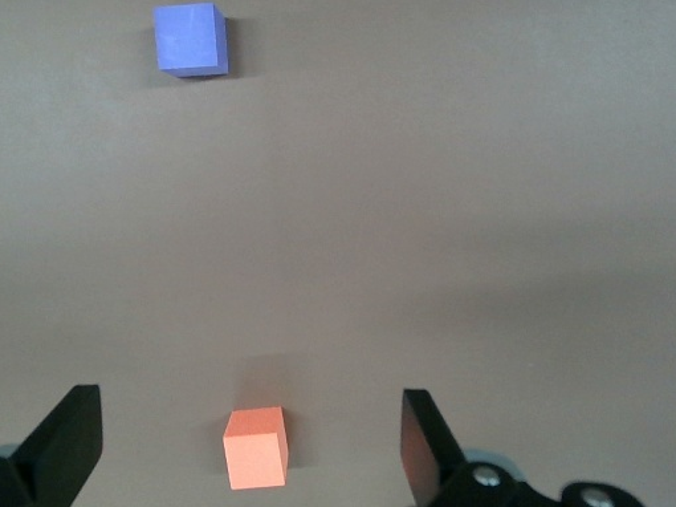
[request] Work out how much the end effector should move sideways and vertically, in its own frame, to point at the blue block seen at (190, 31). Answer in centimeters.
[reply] 8.3 cm to the left, 19.5 cm up
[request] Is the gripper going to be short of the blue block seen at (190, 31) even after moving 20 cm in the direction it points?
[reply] Yep
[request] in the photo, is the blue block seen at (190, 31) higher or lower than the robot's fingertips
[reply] Higher
